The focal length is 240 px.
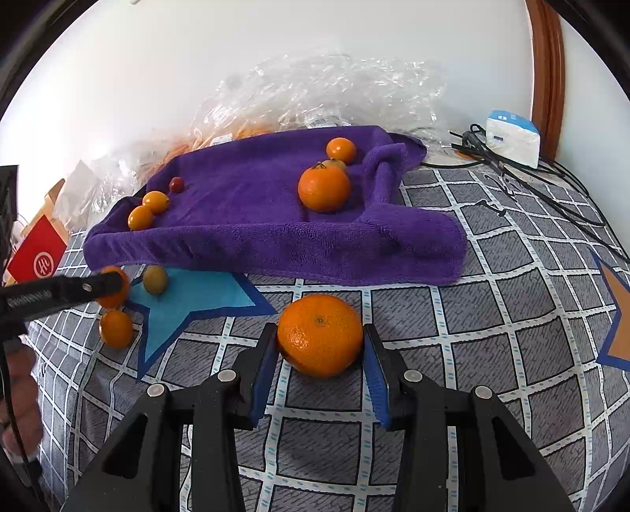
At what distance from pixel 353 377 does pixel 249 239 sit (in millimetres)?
102

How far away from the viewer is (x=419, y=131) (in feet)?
0.978

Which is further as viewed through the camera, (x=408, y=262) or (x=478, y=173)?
(x=478, y=173)

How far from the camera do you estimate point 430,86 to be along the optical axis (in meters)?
0.264

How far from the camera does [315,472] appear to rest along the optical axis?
80 mm

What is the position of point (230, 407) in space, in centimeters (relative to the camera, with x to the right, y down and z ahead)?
(-2.8, 4.4, 6.3)

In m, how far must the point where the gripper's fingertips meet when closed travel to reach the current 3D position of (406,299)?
0.053

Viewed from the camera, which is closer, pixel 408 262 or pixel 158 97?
pixel 408 262

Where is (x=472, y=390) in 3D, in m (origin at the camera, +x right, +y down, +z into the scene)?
(0.052, 0.042, 0.063)

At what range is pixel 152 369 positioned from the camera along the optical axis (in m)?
0.124

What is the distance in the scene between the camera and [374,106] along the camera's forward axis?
310mm

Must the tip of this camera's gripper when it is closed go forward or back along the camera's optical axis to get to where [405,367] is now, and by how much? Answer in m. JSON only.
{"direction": "back", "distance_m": 0.049}

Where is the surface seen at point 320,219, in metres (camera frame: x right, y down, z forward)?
(0.000, -0.038, 0.190)

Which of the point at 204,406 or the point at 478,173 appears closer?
the point at 204,406

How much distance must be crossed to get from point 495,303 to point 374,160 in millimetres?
141

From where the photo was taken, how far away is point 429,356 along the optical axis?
0.360 ft

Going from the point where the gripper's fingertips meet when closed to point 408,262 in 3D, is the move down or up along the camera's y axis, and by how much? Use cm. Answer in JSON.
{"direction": "up", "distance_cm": 4.0}

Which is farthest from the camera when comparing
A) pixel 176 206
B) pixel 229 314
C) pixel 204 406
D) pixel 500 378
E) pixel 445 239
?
pixel 176 206

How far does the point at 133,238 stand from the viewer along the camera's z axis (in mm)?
177

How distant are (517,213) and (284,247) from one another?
210 mm

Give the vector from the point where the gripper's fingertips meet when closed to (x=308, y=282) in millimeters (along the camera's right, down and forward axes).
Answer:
(-8, -27, 27)

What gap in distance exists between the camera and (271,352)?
0.310ft

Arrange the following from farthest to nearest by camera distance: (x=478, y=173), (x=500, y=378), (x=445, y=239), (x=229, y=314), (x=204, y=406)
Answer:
1. (x=478, y=173)
2. (x=229, y=314)
3. (x=445, y=239)
4. (x=500, y=378)
5. (x=204, y=406)

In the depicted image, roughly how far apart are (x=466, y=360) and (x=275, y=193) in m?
0.214

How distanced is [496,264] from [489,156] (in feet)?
0.687

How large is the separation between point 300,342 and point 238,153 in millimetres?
303

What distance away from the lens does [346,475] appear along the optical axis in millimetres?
78
